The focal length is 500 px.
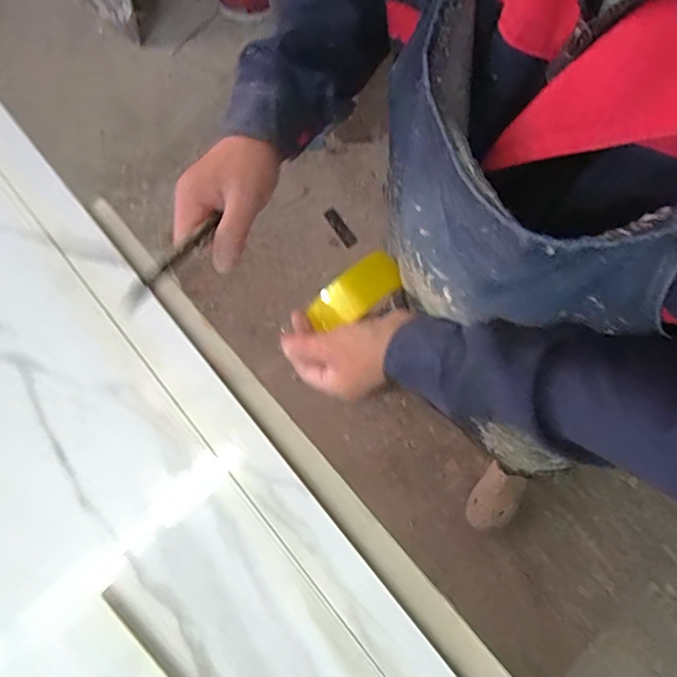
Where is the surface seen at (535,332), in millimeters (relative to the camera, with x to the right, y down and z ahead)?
(147, -4, 373)

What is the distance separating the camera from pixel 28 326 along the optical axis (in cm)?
50.6

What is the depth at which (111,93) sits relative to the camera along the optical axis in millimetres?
1708

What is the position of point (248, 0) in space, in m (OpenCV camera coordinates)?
(-0.319, -1.204, 1.784)

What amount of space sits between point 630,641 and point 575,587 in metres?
0.173

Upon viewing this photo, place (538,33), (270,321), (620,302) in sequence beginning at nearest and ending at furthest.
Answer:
(538,33)
(620,302)
(270,321)

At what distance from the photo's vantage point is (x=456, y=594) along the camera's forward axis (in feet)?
4.000

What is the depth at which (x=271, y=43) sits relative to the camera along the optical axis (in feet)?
1.367

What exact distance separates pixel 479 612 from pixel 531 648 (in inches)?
5.40

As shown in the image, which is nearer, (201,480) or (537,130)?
(537,130)

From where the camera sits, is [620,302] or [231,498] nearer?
[620,302]

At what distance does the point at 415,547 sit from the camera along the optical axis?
126.5 cm

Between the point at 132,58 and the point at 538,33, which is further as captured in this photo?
the point at 132,58

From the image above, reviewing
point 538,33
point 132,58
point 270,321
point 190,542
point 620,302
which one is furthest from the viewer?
point 132,58

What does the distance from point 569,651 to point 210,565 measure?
114.4 cm

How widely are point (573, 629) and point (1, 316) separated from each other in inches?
53.87

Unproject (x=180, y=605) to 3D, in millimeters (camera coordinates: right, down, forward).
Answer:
(-136, 229, 430)

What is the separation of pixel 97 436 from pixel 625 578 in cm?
136.3

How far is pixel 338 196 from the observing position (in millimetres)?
1562

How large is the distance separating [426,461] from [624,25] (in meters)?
1.262

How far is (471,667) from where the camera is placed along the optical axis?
17.50 inches

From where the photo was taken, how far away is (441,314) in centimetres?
42.3

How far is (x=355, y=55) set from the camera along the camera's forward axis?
0.425 metres
